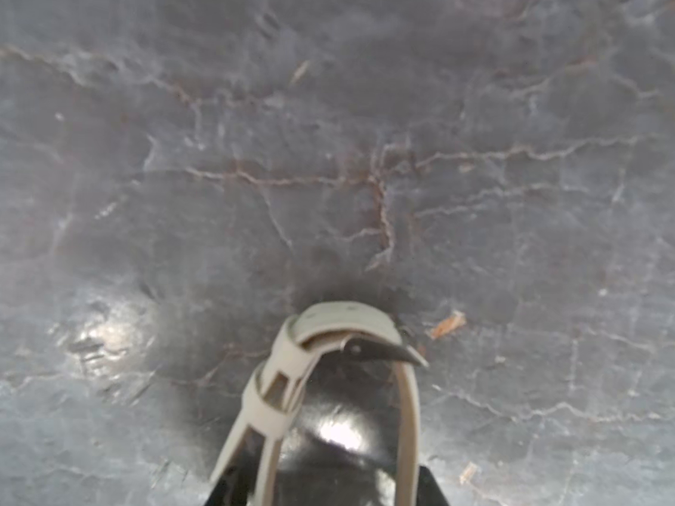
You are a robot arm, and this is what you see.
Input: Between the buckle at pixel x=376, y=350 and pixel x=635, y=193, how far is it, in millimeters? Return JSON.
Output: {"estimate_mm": 62}
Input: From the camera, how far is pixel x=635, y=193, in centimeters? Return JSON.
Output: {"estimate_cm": 8.5}
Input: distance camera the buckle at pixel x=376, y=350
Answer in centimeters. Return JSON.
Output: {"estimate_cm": 8.5}
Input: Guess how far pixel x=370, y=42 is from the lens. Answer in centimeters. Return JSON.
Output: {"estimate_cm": 7.4}
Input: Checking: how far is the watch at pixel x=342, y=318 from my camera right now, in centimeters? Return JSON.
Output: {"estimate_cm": 8.1}
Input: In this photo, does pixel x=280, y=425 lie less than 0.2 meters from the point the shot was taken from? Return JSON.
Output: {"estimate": true}
